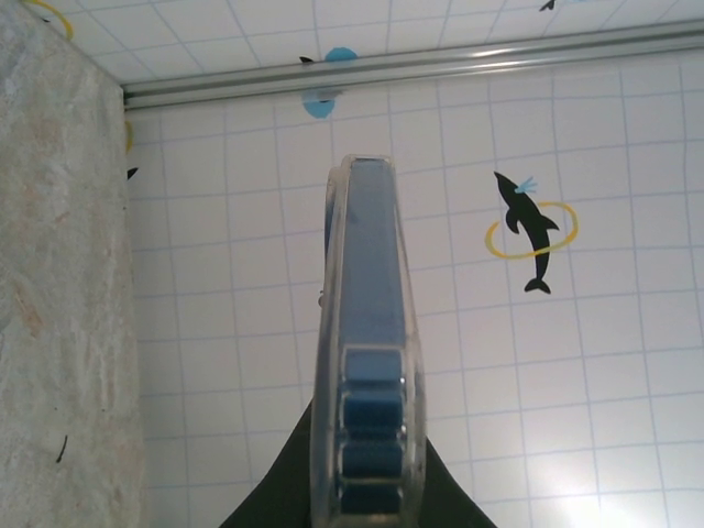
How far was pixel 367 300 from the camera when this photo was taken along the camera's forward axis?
64 mm

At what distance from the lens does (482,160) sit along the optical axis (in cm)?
63.4

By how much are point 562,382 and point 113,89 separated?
741mm

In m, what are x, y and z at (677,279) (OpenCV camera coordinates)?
(0.473, 0.020, 0.619)

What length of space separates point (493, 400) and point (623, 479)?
8.51 inches

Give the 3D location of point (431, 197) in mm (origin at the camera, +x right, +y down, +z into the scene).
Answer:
(119, -101, 635)

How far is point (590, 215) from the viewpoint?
62.6 cm

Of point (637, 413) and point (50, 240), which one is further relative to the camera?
point (637, 413)

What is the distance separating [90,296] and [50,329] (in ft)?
0.237

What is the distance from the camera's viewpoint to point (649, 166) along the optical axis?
0.624 metres

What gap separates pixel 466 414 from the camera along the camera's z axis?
623mm

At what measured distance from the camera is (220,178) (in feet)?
2.119

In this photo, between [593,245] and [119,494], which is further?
[593,245]

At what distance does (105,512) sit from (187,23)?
0.566m

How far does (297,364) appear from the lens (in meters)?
0.633

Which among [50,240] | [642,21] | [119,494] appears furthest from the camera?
[642,21]

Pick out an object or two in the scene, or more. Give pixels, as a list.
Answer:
- clear phone case (327, 364)

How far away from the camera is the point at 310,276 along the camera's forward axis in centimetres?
63.7
